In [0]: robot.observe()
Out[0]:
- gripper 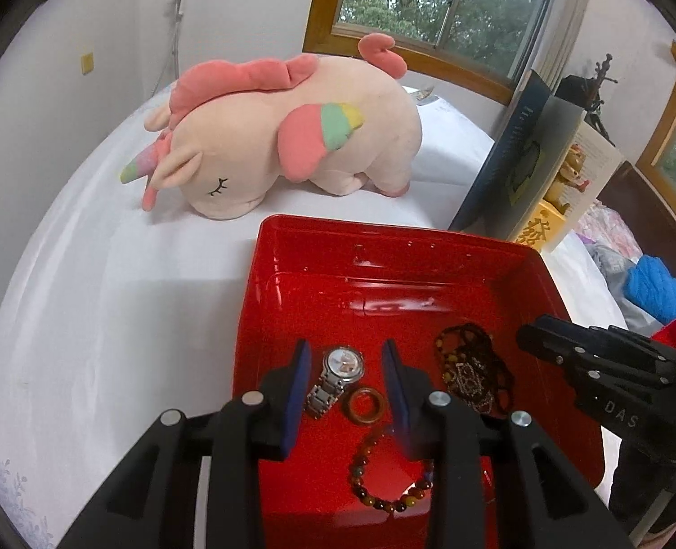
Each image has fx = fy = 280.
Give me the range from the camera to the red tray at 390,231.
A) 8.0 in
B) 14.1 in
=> A
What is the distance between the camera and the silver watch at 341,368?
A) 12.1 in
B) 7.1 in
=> B
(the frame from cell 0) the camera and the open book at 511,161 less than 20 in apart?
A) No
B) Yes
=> B
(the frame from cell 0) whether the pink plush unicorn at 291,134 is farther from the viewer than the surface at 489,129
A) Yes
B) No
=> B
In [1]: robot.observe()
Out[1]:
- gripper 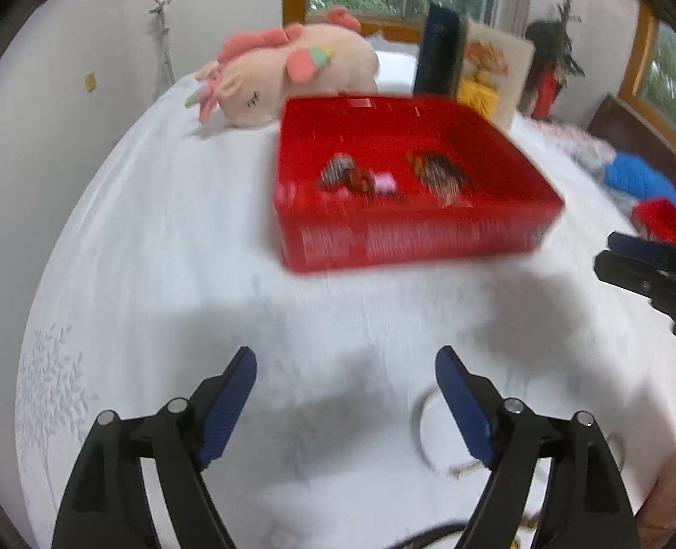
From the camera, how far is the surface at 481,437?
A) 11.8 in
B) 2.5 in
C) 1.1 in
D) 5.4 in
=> B
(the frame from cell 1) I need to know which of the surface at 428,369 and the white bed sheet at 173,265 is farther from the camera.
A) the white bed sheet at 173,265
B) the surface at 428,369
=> A
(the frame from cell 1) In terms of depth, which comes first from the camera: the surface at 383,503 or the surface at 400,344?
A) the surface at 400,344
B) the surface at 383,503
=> B
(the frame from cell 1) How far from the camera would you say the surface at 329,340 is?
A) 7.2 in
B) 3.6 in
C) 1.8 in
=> A
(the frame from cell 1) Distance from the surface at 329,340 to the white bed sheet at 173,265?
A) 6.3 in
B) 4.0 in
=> A
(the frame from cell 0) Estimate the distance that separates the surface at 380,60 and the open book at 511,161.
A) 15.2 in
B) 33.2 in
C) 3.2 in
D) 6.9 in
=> D
